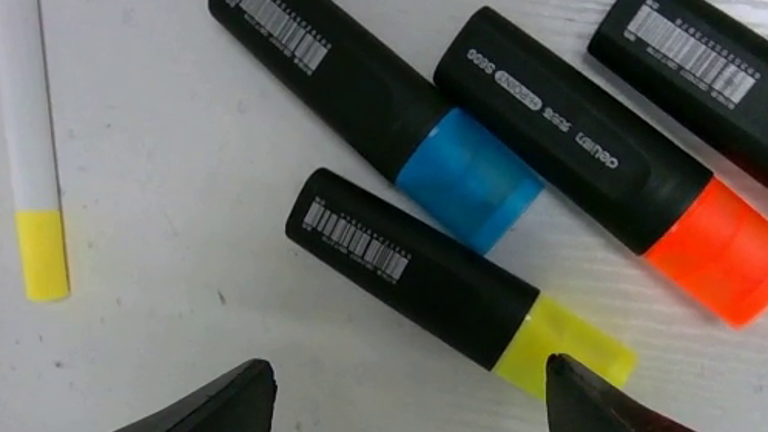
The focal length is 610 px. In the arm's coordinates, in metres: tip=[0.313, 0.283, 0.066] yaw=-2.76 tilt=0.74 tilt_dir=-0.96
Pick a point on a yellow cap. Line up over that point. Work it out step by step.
Yellow cap: at (37, 226)
Going straight down, the gripper lands at: (432, 343)
Gap right in the picture: about -0.131 m
Gap up in the picture: about 0.034 m
Picture right, in the arm's axes = (cos(yaw), sin(yaw)) = (cos(-2.76), sin(-2.76)) = (-0.928, -0.372)
Picture up, in the arm's axes = (-sin(yaw), cos(yaw)) = (0.372, -0.928)
Move = gap right * picture right + gap up * picture up = -0.131 * (-0.928, -0.372) + 0.034 * (0.372, -0.928) = (0.134, 0.017) m
Goal = tip + move = (0.313, 0.283) + (0.134, 0.017) = (0.447, 0.300) m
Distance to move = sqrt(0.134^2 + 0.017^2) = 0.135 m
Lined up already (within 0.02 m)? 0.135 >= 0.02, so no
